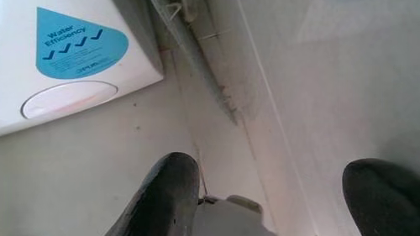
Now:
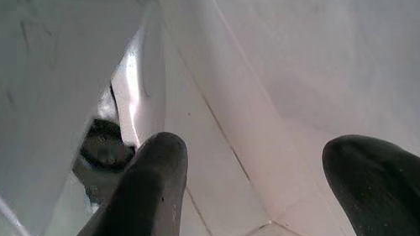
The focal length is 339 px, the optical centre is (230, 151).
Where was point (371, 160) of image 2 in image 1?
on the gripper
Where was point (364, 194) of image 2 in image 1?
on the gripper
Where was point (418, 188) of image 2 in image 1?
on the gripper
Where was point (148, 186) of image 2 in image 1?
on the gripper
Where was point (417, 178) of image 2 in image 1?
on the gripper
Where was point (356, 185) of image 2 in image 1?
on the gripper
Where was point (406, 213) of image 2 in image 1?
on the gripper
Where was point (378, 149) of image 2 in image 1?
on the gripper
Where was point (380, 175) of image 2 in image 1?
on the gripper
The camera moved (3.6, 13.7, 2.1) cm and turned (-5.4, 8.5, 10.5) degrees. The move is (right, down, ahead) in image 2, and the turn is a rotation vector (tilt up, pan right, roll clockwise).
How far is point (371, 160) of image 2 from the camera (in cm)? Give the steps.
In image 1: it moves with the camera, so can't triangulate
Estimated depth: about 7.7 cm
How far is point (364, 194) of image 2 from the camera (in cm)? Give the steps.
In image 1: it moves with the camera, so can't triangulate
Estimated depth: about 7.9 cm
